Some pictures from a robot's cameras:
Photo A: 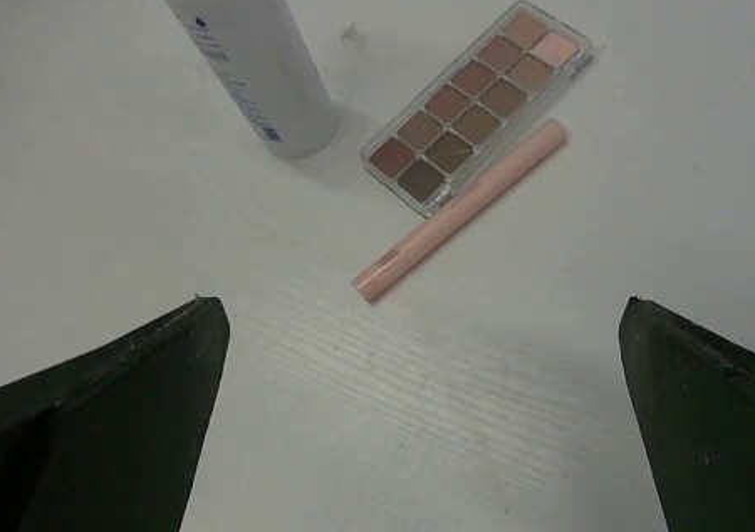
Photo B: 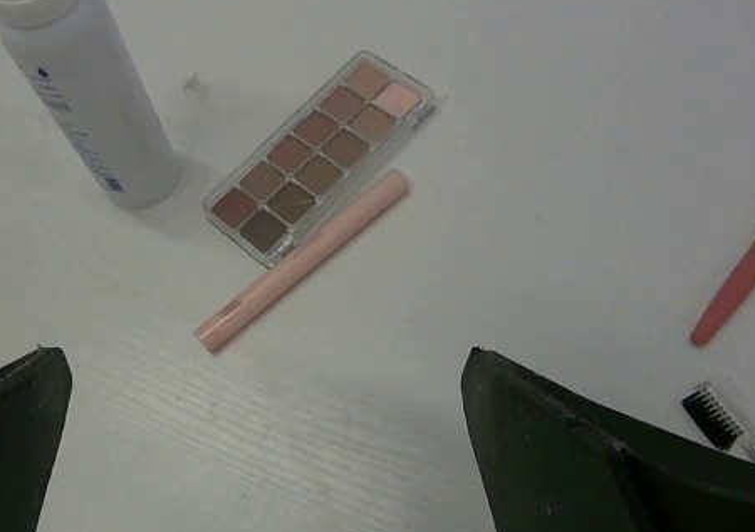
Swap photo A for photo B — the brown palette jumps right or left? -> Left.
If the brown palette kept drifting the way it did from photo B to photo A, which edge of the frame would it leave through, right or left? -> Right.
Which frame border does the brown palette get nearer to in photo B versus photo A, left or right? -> Left.
